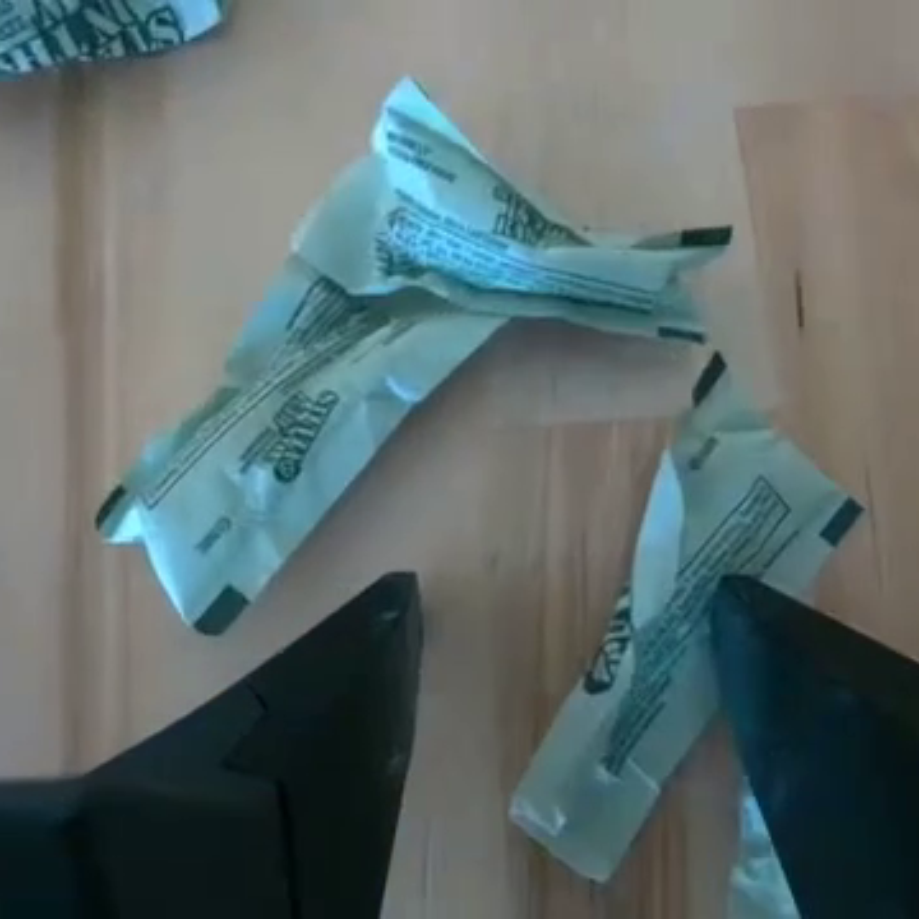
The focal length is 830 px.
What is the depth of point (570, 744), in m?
0.105
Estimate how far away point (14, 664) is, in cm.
10.9
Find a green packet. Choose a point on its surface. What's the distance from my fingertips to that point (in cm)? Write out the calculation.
Where the fingertips would meet: at (572, 612), depth: about 11.0 cm
Green packet: at (343, 358), depth: about 11.0 cm
Forward = object depth - fingertip depth = 11.0 - 11.0 = 0.0 cm
Right of the fingertips: about -3.0 cm
Down from the fingertips: about -3.3 cm
Straight-line distance = sqrt(forward^2 + right^2 + down^2) = sqrt(0.0^2 + (-3.0)^2 + (-3.3)^2) = 4.5 cm
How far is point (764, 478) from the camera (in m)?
0.112
